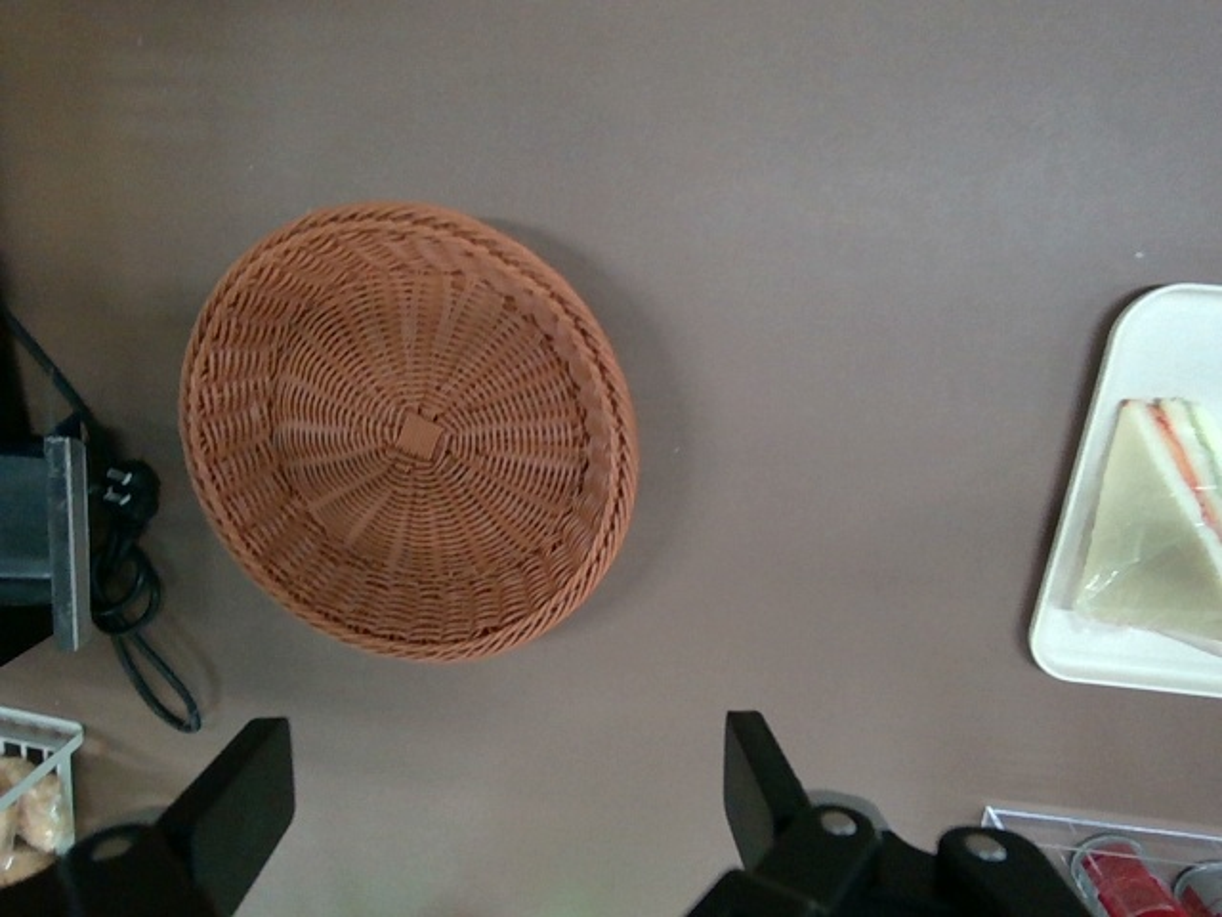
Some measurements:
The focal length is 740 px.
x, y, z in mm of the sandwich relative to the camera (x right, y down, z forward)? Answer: (319, 60, 437)
